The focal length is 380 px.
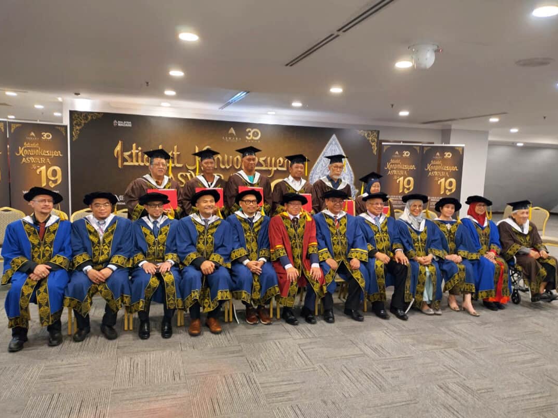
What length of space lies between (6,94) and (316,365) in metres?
6.92

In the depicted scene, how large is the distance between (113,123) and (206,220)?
4231 mm

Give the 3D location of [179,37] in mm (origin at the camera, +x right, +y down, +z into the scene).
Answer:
(-859, -1485, 3287)

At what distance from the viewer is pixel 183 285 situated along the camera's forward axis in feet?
10.8

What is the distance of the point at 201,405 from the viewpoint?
2314 millimetres

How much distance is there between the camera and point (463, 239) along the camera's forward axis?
4245 millimetres

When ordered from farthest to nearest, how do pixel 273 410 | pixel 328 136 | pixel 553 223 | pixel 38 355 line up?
1. pixel 553 223
2. pixel 328 136
3. pixel 38 355
4. pixel 273 410

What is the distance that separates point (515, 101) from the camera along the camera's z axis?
227 inches

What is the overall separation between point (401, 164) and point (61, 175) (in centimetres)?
661

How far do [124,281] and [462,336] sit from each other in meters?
3.04

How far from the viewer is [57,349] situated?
9.78ft

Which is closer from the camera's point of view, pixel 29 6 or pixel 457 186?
pixel 29 6

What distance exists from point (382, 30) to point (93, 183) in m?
5.69

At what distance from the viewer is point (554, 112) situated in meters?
6.82

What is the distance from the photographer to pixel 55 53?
3.92 metres

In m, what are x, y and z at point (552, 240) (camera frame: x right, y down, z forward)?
(4.70, 0.53, 6.49)

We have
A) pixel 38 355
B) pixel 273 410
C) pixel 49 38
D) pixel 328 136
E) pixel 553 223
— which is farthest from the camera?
pixel 553 223

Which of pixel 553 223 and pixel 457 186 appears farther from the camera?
pixel 553 223

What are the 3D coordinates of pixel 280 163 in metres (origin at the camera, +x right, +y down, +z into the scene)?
(0.03, -0.92, 7.74)

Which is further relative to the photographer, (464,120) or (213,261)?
(464,120)

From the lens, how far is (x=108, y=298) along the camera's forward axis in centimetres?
315

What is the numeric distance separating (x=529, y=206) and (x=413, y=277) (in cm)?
183

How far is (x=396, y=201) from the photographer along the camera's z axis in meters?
8.18
